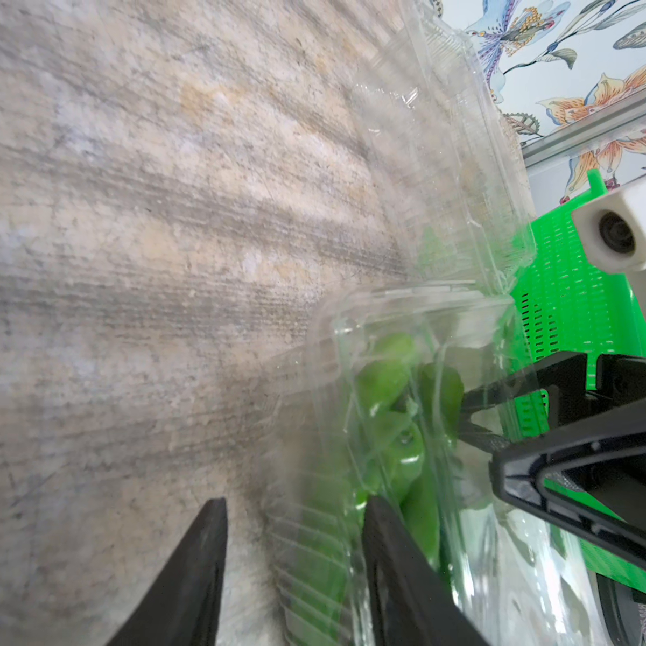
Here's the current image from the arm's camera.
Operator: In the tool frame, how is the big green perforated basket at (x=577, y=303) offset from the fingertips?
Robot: Right 243mm; down 46mm; forward 223mm.
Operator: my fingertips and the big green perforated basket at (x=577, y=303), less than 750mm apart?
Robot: Yes.
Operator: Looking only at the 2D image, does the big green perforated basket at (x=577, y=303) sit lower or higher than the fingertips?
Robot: Higher.
